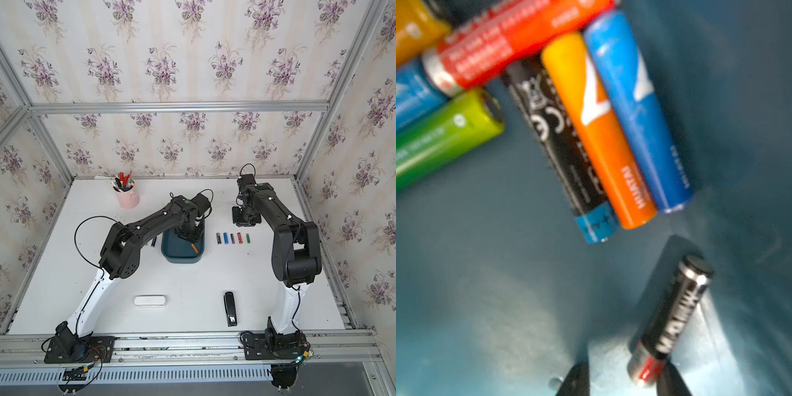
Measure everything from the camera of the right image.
In the photo, does the lone black battery at column 674, row 318 appear to the left of the hand? Answer yes or no.
no

Tell me the up/down offset of the lone black battery at column 674, row 318 relative to the end effector's line of sight in the wrist image.
up: 2.9 cm

